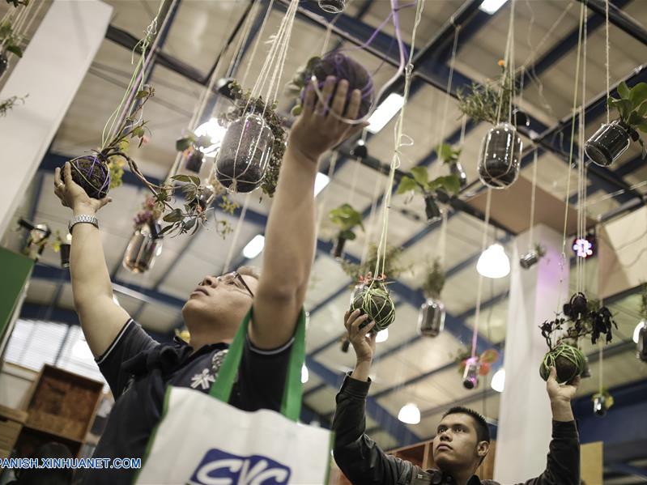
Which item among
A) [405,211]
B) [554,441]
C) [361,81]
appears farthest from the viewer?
[405,211]

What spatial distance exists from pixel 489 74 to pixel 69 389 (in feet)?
17.4

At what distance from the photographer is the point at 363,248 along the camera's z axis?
30.5 feet

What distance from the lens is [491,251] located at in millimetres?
4814

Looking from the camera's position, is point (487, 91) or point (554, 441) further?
point (487, 91)

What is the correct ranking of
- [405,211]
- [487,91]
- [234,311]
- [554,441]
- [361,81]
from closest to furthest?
[361,81] → [234,311] → [554,441] → [487,91] → [405,211]

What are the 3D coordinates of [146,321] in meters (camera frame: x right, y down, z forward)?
(-4.28, 1.90, 15.17)

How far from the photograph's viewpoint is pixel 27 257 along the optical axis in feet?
15.5

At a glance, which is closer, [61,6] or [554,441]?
[554,441]

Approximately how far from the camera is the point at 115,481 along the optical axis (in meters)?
1.13

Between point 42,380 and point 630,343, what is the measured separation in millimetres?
7501

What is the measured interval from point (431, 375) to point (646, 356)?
871cm

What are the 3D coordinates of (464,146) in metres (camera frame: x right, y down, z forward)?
(1.63, -1.12, 7.19)

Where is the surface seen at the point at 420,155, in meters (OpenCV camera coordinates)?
(1.20, -1.08, 7.68)

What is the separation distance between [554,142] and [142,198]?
6070 millimetres

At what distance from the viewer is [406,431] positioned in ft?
47.7

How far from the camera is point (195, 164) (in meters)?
3.91

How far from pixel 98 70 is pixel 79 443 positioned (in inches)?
156

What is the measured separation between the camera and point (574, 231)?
225 inches

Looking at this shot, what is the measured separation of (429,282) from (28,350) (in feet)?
39.1

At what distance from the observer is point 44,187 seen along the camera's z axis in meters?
10.3

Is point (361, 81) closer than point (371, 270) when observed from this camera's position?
Yes

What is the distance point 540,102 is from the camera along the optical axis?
6.14 metres
